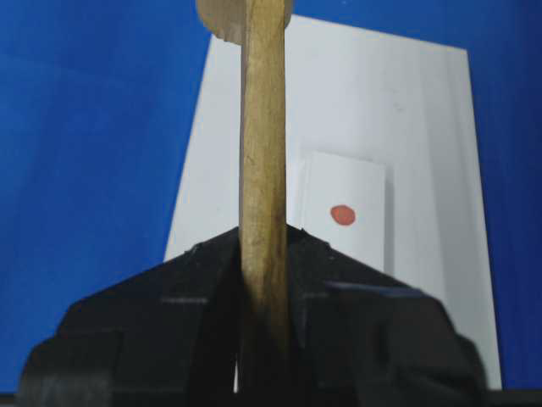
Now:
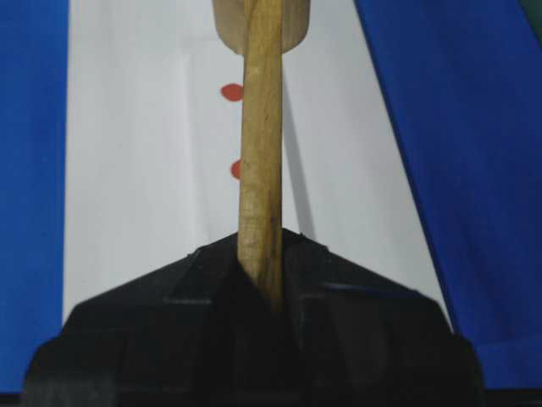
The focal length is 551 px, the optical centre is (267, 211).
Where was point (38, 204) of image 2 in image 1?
[113, 273]
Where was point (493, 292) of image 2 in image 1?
out of view
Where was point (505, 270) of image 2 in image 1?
out of view
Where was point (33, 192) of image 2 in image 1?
[110, 259]
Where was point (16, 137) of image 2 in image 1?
[105, 197]
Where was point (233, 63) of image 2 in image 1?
[331, 169]
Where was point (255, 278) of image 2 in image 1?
moved
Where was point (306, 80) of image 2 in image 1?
[399, 199]
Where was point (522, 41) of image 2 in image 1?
out of view
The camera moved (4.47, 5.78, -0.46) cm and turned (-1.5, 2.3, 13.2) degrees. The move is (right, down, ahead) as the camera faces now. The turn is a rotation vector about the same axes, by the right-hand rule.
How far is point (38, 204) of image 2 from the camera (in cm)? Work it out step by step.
Same point in image 1: (113, 273)
Lens distortion: small
With the camera's turn undone = (113, 273) rotated by (1.5, -2.3, -13.2) degrees = (106, 295)
Parallax in y = 295 - 204 = 91 px
Pixels from centre = 295 - 211 = 84 px
Depth = (focal length × move down - pixels from centre × move ahead) / parallax = (551 × 5.78 - 84 × (-0.46)) / 91 = (3184.78 - (-38.64)) / 91 = 3223.42 / 91 = 35.4 cm
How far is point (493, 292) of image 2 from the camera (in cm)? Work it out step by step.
Same point in image 1: out of view, so can't triangulate
Depth ≈ 35.5 cm
